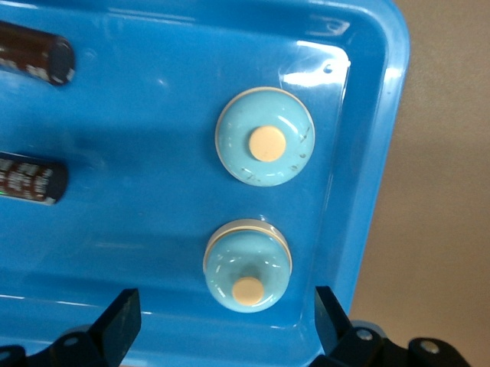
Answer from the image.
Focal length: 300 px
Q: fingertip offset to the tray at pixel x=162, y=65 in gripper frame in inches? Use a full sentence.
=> In the end effector's own frame, reaching the tray takes a move of 1.7 in to the left, 5.2 in up and 1.7 in forward.
